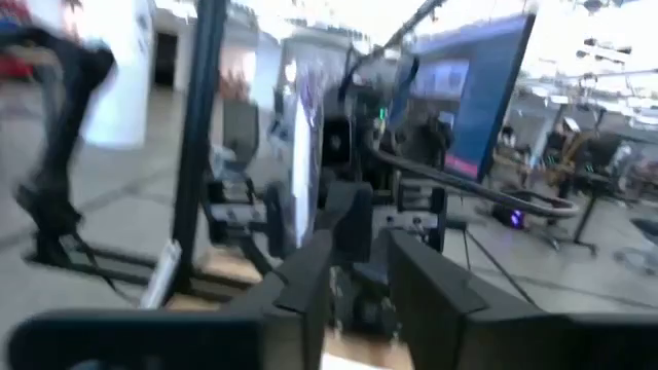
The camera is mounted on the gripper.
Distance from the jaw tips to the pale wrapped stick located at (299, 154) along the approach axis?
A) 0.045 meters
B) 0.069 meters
B)
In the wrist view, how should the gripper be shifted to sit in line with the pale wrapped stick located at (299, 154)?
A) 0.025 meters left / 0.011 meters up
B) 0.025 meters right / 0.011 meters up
A)
